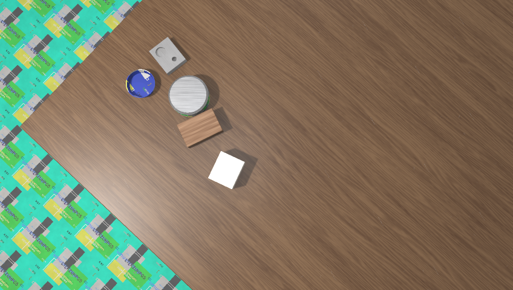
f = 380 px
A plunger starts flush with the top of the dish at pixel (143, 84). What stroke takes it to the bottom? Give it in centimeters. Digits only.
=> 1.3
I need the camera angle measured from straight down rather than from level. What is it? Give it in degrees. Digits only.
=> 5
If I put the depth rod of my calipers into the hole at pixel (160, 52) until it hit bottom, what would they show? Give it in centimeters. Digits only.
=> 0.5
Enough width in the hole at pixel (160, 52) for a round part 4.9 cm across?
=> No
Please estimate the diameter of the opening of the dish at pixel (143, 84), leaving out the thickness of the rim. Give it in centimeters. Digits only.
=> 5.9
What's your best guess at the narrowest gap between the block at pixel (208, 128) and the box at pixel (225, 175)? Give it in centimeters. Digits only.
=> 3.9
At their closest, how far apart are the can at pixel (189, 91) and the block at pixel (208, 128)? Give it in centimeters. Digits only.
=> 0.4
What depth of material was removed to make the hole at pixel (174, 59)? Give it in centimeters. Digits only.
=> 1.1
